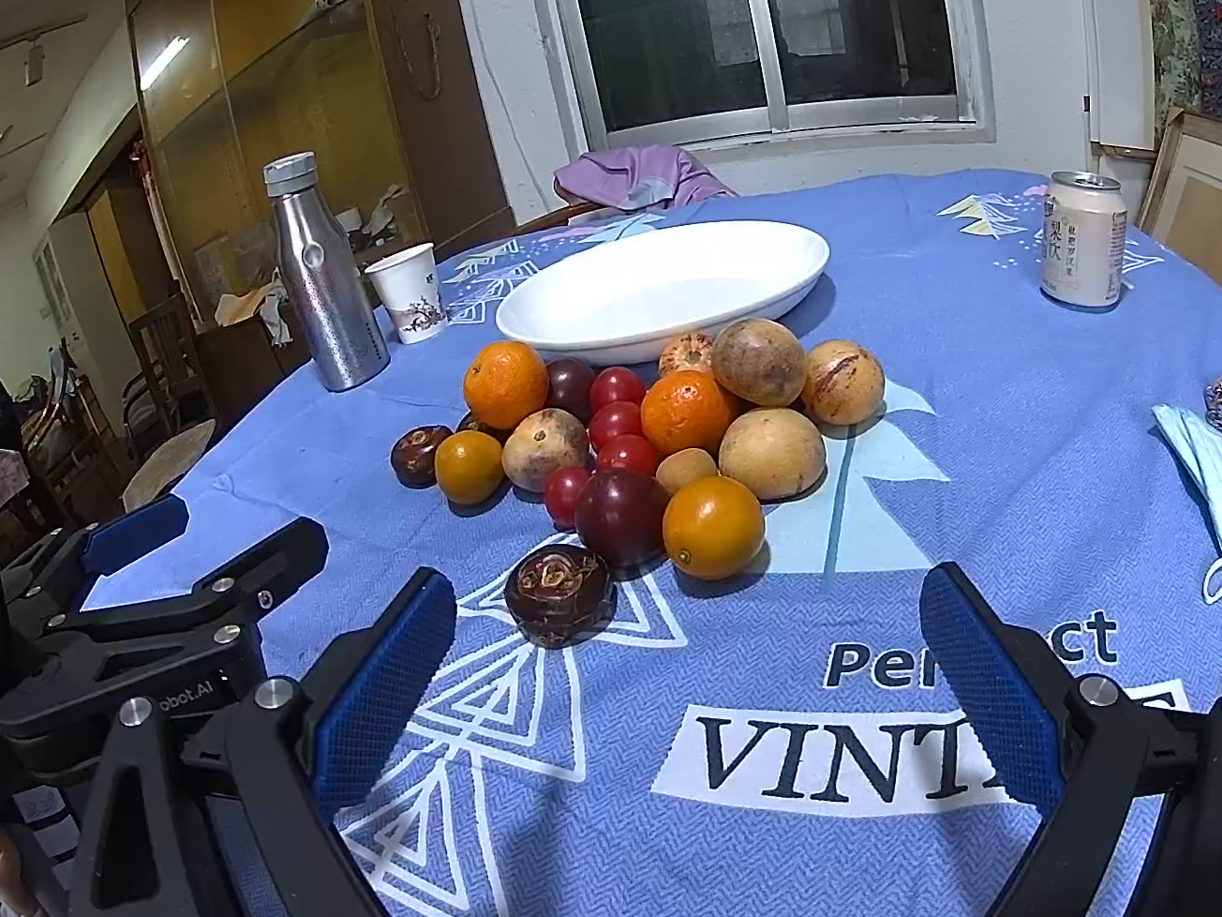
width check, the orange at (x=508, y=375) vs 90 millimeters: is it wider
A. Yes
B. No
Answer: B.
Measure how far the orange at (x=508, y=375) and the drink can at (x=1086, y=206) are from each other.
A. 372 millimeters
B. 780 millimeters
Answer: A.
Camera distance of the orange at (x=508, y=375)?
A. 281 millimeters
B. 422 millimeters
Answer: A.
